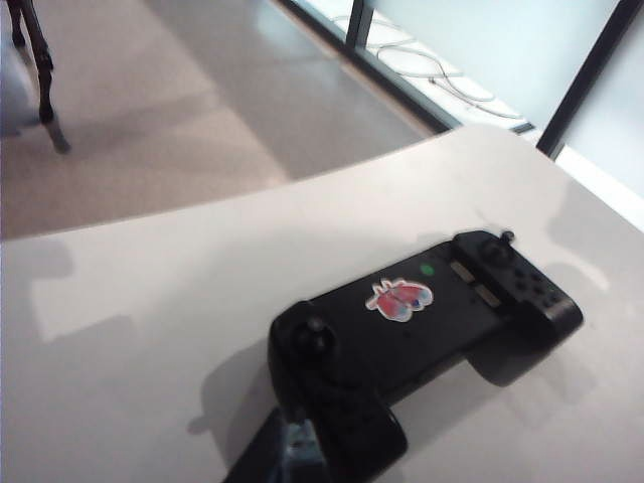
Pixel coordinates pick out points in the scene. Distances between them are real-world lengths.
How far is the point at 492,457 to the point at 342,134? Roughly 1.58 m in a straight line.
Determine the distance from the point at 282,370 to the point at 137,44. Around 2.09 m, point to point.
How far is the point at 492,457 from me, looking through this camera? It's 0.28 m away.
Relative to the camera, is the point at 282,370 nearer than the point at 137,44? Yes.
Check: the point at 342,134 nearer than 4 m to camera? Yes.
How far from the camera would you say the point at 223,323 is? 0.31 m from the camera.
